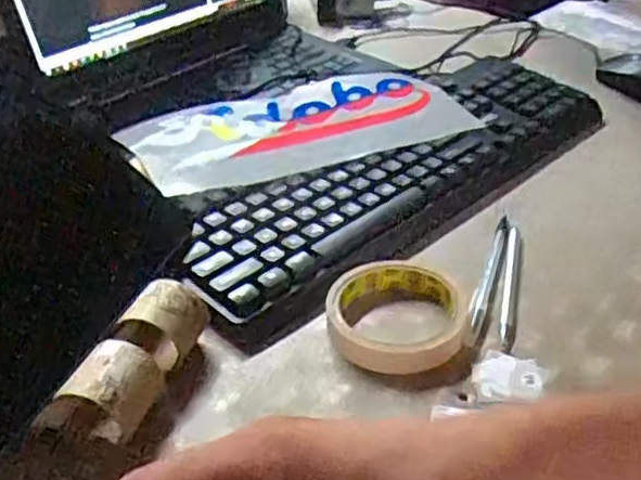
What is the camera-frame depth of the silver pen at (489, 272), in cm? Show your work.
Opposite edges: (506, 214), (474, 344)
Physical span across the line of sight: about 9.7 cm
Apparent span = sqrt((506 - 474)^2 + (344 - 214)^2) = 134 px
Focal length: about 740 px
Depth = focal length * physical span / apparent span = 740 * 9.7 / 134 = 53.6 cm
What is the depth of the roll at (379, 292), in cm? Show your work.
Opposite edges: (325, 318), (467, 318)
Physical span across the line of sight: about 9.5 cm
Apparent span = 467 - 325 = 142 px
Depth = focal length * physical span / apparent span = 740 * 9.5 / 142 = 49.5 cm
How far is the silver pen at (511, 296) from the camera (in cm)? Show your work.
Opposite edges: (517, 226), (505, 353)
Physical span across the line of sight: about 9.2 cm
Apparent span = sqrt((517 - 505)^2 + (353 - 226)^2) = 128 px
Depth = focal length * physical span / apparent span = 740 * 9.2 / 128 = 53.2 cm
